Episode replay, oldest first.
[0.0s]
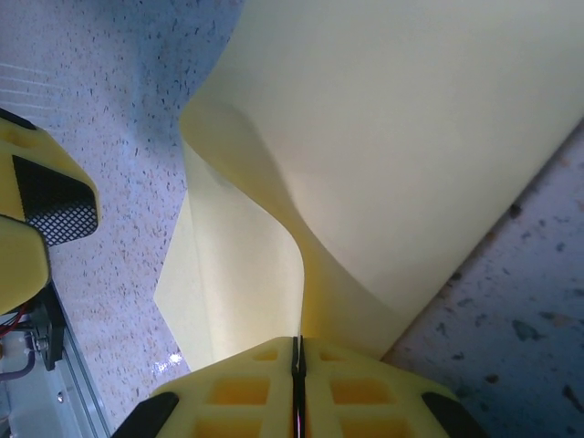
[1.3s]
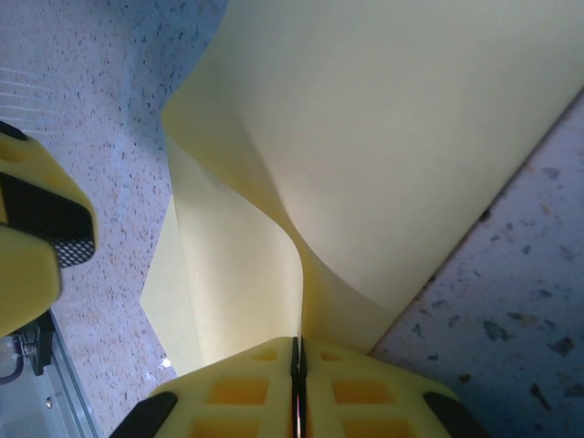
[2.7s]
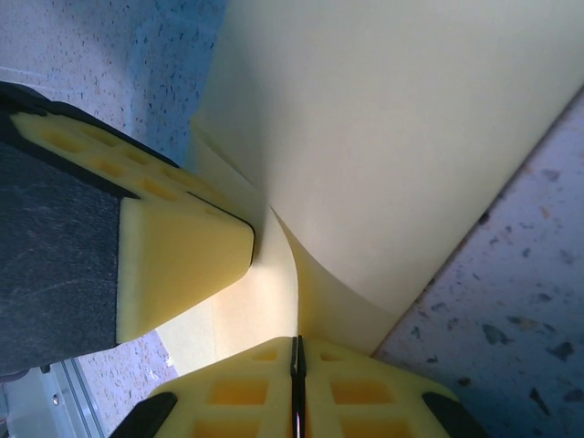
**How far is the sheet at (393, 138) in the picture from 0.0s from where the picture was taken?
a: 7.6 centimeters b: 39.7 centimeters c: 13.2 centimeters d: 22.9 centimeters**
a

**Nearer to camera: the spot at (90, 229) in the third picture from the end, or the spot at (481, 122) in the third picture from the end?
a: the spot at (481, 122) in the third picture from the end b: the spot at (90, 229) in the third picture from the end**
a

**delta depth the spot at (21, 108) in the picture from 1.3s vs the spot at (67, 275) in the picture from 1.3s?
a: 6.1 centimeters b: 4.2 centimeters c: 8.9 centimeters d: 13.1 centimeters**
a

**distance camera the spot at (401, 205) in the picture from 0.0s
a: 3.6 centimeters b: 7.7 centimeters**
b

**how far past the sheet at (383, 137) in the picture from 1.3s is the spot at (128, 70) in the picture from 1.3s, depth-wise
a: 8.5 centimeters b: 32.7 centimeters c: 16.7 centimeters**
a

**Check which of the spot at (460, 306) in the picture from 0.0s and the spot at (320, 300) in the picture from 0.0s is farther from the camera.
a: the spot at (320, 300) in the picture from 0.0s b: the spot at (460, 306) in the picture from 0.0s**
a

